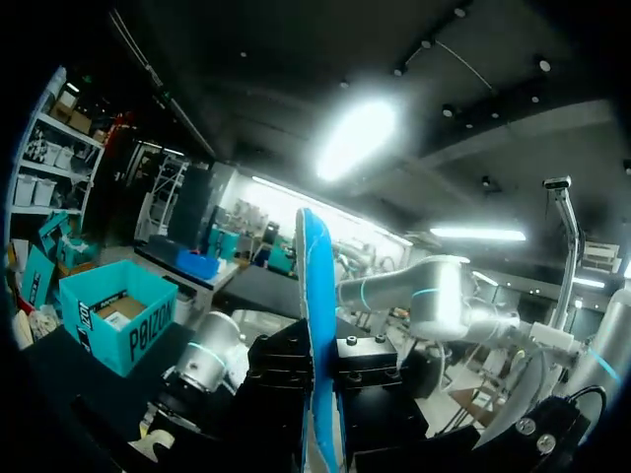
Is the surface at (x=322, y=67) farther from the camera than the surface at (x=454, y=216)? No.
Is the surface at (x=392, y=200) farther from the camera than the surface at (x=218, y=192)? Yes.
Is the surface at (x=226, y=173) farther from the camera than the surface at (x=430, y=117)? Yes.
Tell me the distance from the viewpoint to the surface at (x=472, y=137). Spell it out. One hundred sixty-two centimetres.
